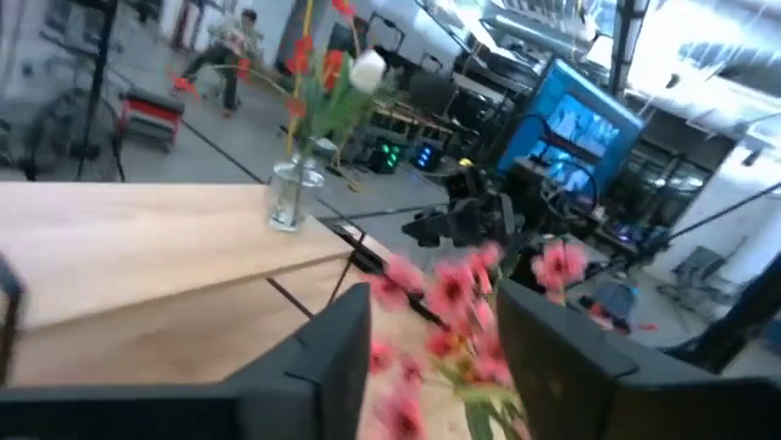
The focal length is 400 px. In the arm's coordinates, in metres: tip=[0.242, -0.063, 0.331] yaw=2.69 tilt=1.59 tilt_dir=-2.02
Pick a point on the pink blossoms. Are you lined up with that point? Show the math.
Pink blossoms: at (458, 293)
Spot straight below the gripper: below the picture
Gap right in the picture ~ 0.045 m
Gap up in the picture ~ 0.091 m
Picture right, in the arm's axes = (cos(yaw), sin(yaw)) = (cos(2.69), sin(2.69)) = (-0.900, 0.436)
Picture up, in the arm's axes = (-sin(yaw), cos(yaw)) = (-0.436, -0.900)
Move = gap right * picture right + gap up * picture up = 0.045 * (-0.900, 0.436) + 0.091 * (-0.436, -0.900) = (-0.080, -0.062) m
Target = tip + move = (0.242, -0.063) + (-0.080, -0.062) = (0.162, -0.125) m
Distance to move = sqrt((-0.080)**2 + (-0.062)**2) = 0.101 m
Lined up (within 0.02 m)? 0.101 >= 0.02, so no
